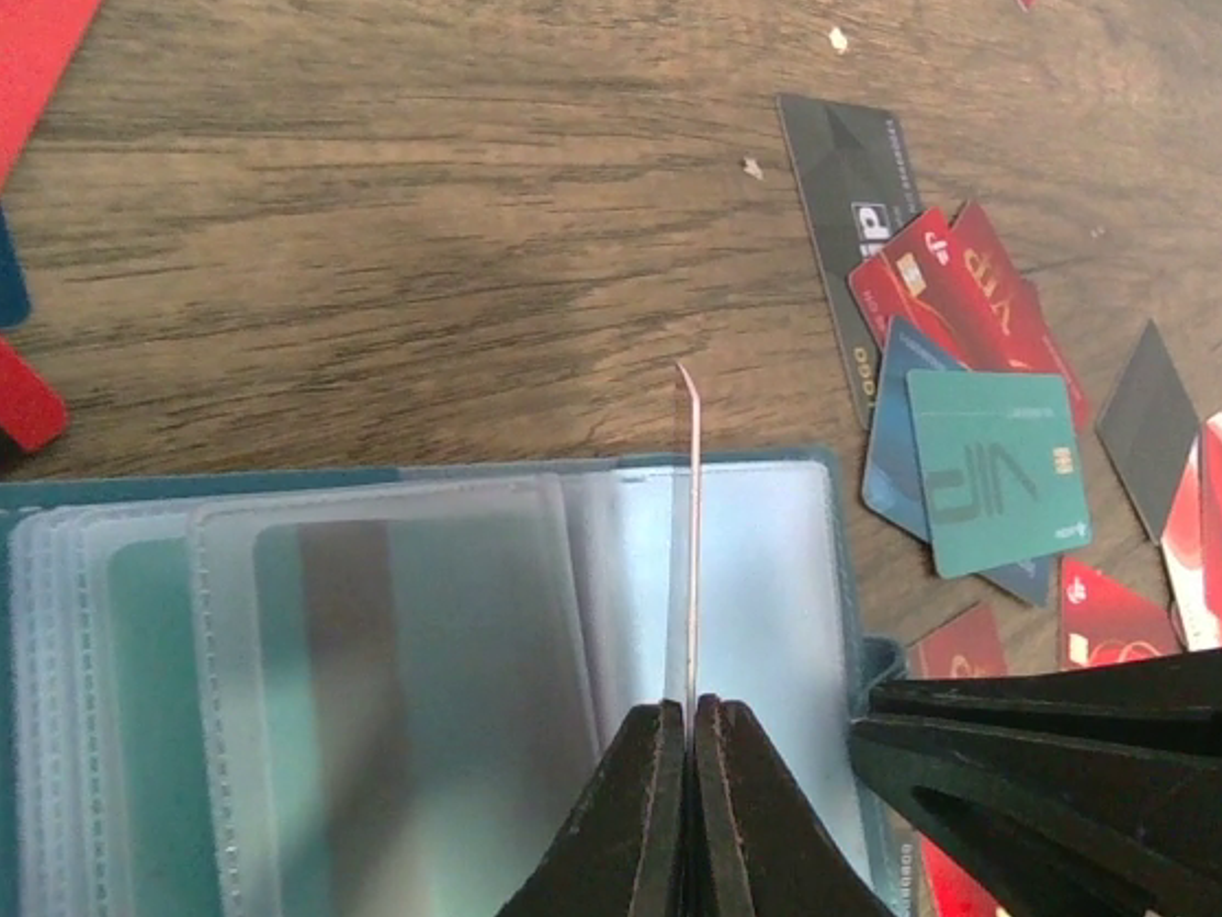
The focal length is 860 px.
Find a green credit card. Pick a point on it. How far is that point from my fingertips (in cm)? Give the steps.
Where the fingertips would meet: pixel (690, 755), depth ≈ 9.5 cm
Green credit card: pixel (999, 455), depth ≈ 24.3 cm
Forward = object depth - fingertip depth = 24.3 - 9.5 = 14.8 cm
Right of the fingertips ≈ 8.8 cm
Down from the fingertips ≈ -3.1 cm
Distance = √(forward² + right² + down²) = √(14.8² + 8.8² + (-3.1)²) = 17.5 cm
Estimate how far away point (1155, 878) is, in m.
0.121
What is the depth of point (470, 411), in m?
0.140
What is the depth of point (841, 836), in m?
0.167
